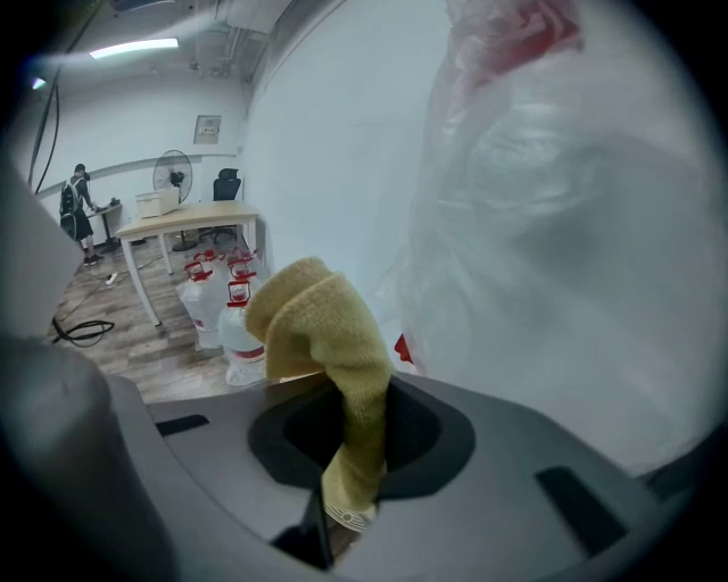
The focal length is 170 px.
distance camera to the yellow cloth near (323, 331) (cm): 8
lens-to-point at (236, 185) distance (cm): 198
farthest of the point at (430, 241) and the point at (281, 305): point at (430, 241)
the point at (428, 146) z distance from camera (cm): 26
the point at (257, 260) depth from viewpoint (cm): 110
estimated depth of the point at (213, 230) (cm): 229
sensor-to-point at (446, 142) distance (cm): 23
